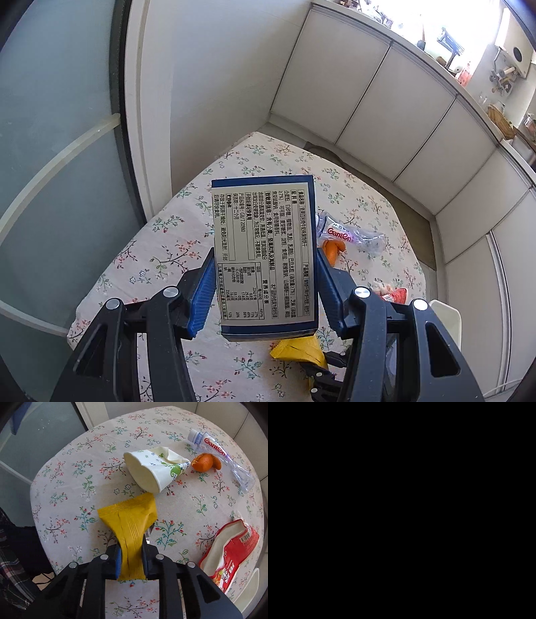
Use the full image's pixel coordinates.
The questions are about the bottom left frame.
* **the floral tablecloth at <70, 472> distance from viewpoint:** 180 mm
* **depth order point <184, 443> vs point <210, 572> - farther:** point <184, 443>
* **Distance (point <210, 572>, point <101, 467>):** 231 mm
* **sensor-to-point <109, 572> distance:** 65 mm
* **straight-line distance point <91, 510> to point <86, 505>:** 14 mm
* **the floral tablecloth at <70, 472> to point <121, 504> dist:** 149 mm
* **the crushed paper cup at <154, 470>/the orange peel at <204, 462> closer to camera:** the crushed paper cup
